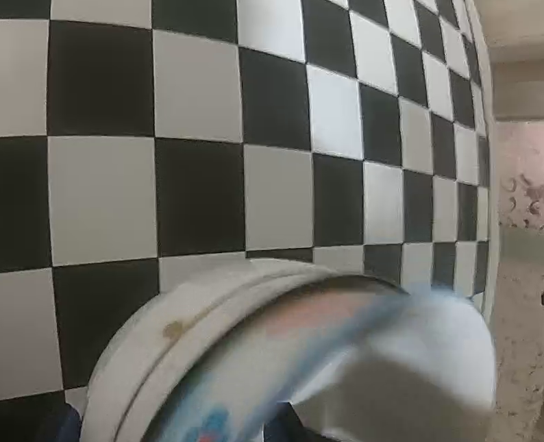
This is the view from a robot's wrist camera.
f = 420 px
The range from the camera to the spot at pixel (x=493, y=130) is 32.5 centimetres.
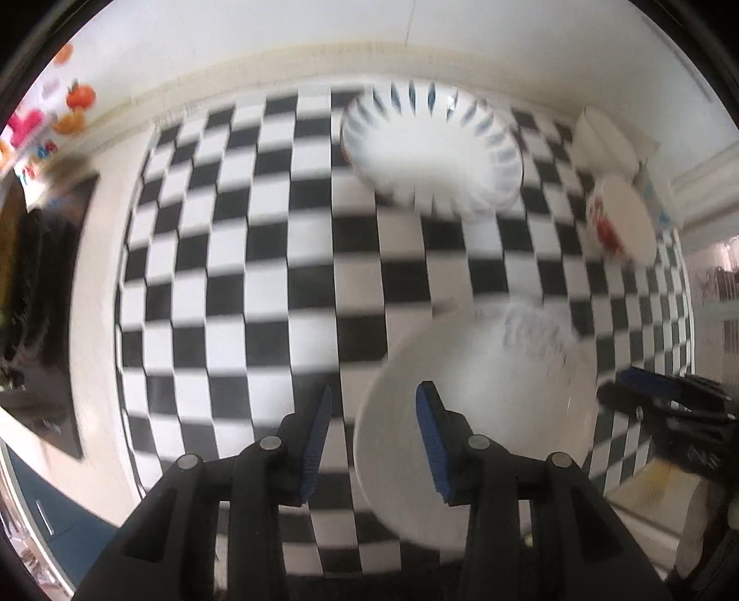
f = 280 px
The range from the camera to the spot at pixel (x=306, y=224) is 24.3 centimetres.
